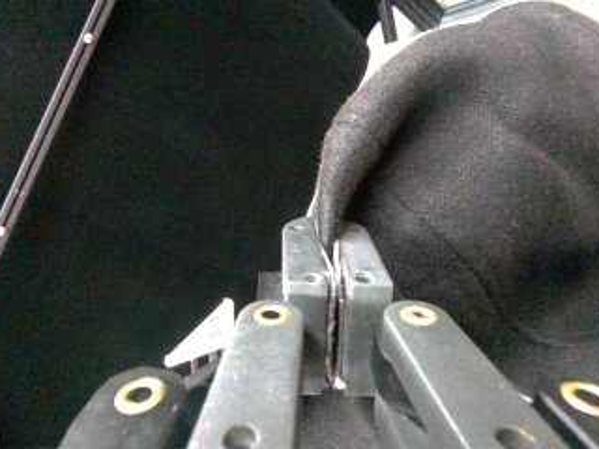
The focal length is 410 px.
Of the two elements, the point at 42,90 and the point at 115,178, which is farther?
the point at 115,178

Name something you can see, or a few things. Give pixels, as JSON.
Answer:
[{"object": "black hat", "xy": [508, 176]}]

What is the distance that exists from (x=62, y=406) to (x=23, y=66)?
97.0cm

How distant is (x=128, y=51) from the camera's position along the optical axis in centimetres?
107.8

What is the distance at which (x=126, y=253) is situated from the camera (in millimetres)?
1194

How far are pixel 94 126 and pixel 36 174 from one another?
19.4cm

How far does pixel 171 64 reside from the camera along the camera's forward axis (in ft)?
3.76

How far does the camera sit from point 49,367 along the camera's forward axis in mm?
1156

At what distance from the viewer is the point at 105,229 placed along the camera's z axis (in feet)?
3.77

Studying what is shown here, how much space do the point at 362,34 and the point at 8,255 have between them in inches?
56.54

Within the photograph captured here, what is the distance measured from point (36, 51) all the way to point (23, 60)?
0.04 meters

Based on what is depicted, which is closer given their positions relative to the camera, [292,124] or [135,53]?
[135,53]

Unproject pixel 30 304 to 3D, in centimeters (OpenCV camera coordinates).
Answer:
(-74.0, 21.9, 109.1)

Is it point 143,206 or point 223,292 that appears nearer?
point 143,206

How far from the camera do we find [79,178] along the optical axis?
108.4 cm

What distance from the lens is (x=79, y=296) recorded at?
45.41 inches

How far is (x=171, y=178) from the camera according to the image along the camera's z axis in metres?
1.22

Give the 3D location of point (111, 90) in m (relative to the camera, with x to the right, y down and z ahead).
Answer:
(-0.508, -0.362, 1.078)
